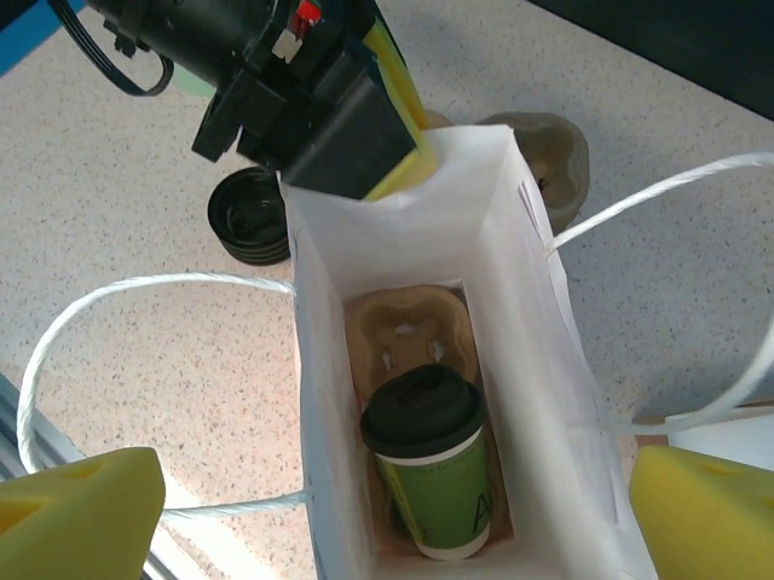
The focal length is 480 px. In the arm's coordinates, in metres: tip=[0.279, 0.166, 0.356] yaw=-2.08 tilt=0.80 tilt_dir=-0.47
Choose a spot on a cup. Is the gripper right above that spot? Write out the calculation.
Cup: pixel (423, 419)
Going straight down, the gripper lands at: (407, 465)
Error right in the picture ≈ 0.011 m
Error up in the picture ≈ 0.029 m
Picture right, in the arm's axes = (cos(yaw), sin(yaw)) = (cos(-2.08), sin(-2.08)) = (-0.487, -0.873)
Picture up, in the arm's axes = (-sin(yaw), cos(yaw)) = (0.873, -0.487)
Move = error right × picture right + error up × picture up = 0.011 × (-0.487, -0.873) + 0.029 × (0.873, -0.487) = (0.020, -0.024) m
New position = tip + move = (0.279, 0.166) + (0.020, -0.024) = (0.299, 0.142) m
Distance to move = √(0.020² + (-0.024)²) = 0.031 m
Lined up (within 0.02 m)? 0.031 ≥ 0.02, so no
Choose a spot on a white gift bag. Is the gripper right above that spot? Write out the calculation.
White gift bag: pixel (472, 230)
Going straight down, the gripper lands at: (407, 465)
Error right in the picture ≈ 0.045 m
Error up in the picture ≈ 0.145 m
Picture right, in the arm's axes = (cos(yaw), sin(yaw)) = (cos(-2.08), sin(-2.08)) = (-0.487, -0.873)
Picture up, in the arm's axes = (-sin(yaw), cos(yaw)) = (0.873, -0.487)
Move = error right × picture right + error up × picture up = 0.045 × (-0.487, -0.873) + 0.145 × (0.873, -0.487) = (0.105, -0.110) m
New position = tip + move = (0.279, 0.166) + (0.105, -0.110) = (0.384, 0.056) m
Distance to move = √(0.105² + (-0.110)²) = 0.152 m
Lined up (within 0.02 m)? 0.152 ≥ 0.02, so no
